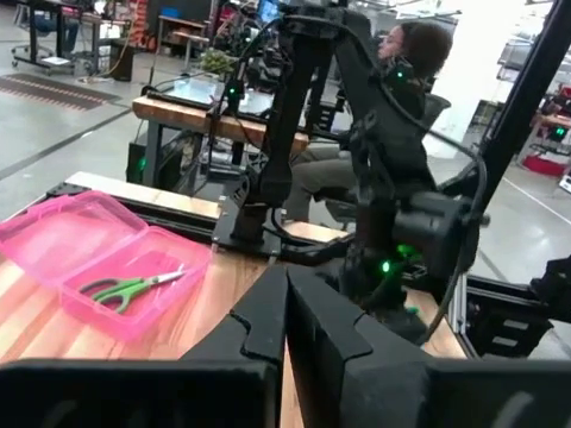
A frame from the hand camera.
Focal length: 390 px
- Given the surface at x=212, y=130 and the surface at x=560, y=352, return the one closer to the camera.
= surface at x=212, y=130
- Figure out the depth difference between the surface at x=60, y=115 and the closer surface at x=374, y=104
Use meters. Digits only.
= 3.25
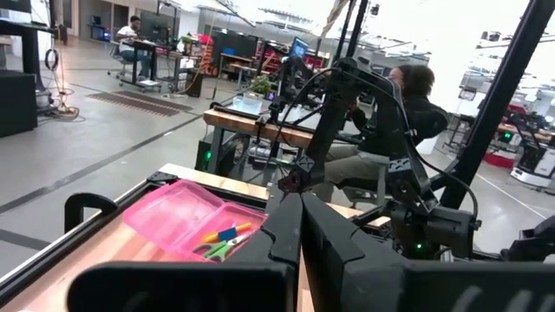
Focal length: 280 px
- Given the surface at x=486, y=20 and the surface at x=171, y=198, return the one closer to the camera.
= surface at x=171, y=198
